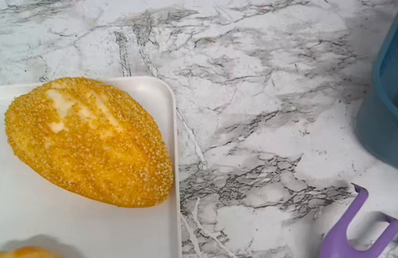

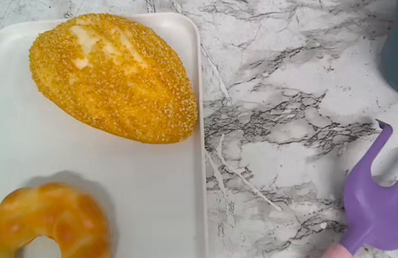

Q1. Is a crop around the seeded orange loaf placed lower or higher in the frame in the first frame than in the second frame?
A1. Lower.

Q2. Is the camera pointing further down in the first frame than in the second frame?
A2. No.

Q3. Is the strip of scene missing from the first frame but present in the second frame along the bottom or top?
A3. Bottom.

